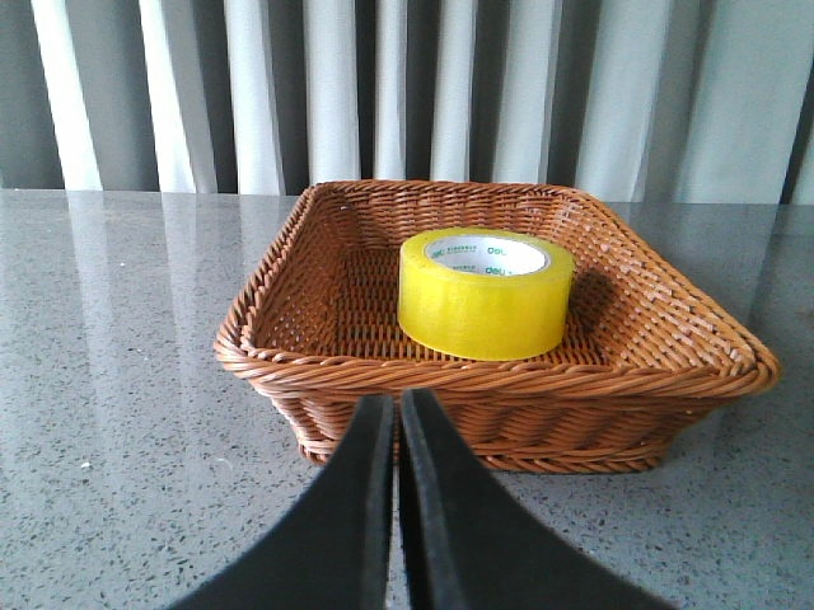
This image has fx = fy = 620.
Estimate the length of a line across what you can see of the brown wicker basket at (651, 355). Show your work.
True span ≈ 24.3 cm
Edges: (228, 314), (755, 338)
Span in the image = √((755 − 228)² + (338 − 314)²) = 528 px
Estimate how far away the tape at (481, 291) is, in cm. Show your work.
True span ≈ 10.4 cm
Edges: (400, 282), (566, 306)
Span in the image = √((566 − 400)² + (306 − 282)²) = 168 px
Distance from the camera = focal length × true span / span in the image = 620 × 10.4 / 168 = 38.4 cm
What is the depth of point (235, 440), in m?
0.32
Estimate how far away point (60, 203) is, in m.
0.71
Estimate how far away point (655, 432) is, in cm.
28.3
